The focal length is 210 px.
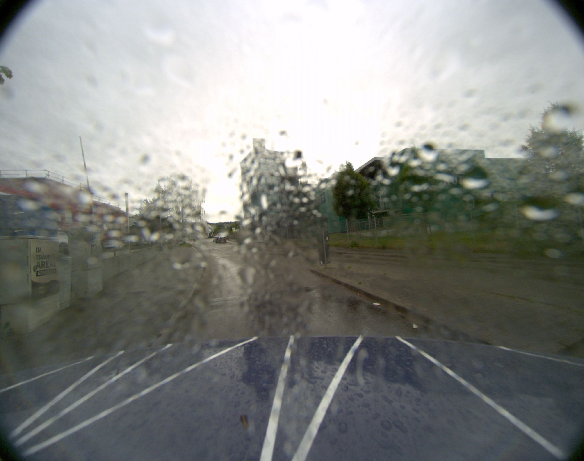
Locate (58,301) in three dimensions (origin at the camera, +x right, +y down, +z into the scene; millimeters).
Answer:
(-4344, 1268, 3796)

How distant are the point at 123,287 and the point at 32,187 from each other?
34.0m

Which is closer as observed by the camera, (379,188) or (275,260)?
(275,260)

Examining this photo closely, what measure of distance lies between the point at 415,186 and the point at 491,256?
5.72 meters

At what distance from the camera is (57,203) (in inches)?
1061

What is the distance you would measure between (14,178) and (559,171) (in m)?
50.1

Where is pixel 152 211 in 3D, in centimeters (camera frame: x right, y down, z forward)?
(-2380, -353, 3478)

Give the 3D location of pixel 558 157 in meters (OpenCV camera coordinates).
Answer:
(14.27, -4.06, 11.01)

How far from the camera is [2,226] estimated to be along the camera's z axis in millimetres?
3989

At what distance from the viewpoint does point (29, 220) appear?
4.49 metres

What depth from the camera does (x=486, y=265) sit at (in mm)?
8194

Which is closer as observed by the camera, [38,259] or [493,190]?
[38,259]

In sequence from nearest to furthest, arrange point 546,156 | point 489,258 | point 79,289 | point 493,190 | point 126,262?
point 79,289, point 126,262, point 489,258, point 546,156, point 493,190

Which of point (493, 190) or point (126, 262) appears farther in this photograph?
point (493, 190)

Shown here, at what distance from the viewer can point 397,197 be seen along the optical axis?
2306 centimetres

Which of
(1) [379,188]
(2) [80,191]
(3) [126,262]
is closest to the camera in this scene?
(3) [126,262]

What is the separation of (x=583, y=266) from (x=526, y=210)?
151 inches

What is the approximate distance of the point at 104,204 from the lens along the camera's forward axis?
132 ft

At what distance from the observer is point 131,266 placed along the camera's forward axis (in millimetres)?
9041

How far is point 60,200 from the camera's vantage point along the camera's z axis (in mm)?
27364

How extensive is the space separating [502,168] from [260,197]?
39.0 m

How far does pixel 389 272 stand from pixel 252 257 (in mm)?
8926

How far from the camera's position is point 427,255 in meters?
10.9
